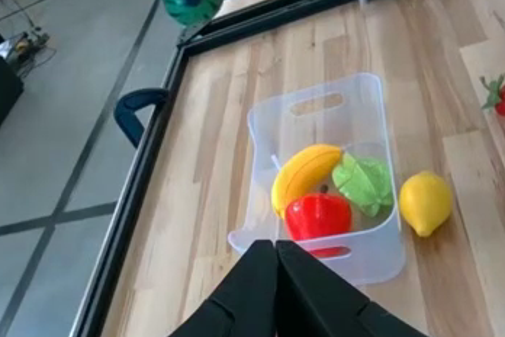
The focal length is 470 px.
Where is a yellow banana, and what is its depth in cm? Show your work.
Location: (308, 169)
Opposite edges: (272, 201), (332, 145)
Apparent span = √((332 - 272)² + (201 - 145)²) = 82 px
Physical span ≈ 8.0 cm
Distance from the camera = focal length × physical span / apparent span = 470 × 8.0 / 82 = 45.9 cm
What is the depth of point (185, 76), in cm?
77.3
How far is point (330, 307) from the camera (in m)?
0.072
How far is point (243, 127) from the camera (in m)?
0.619
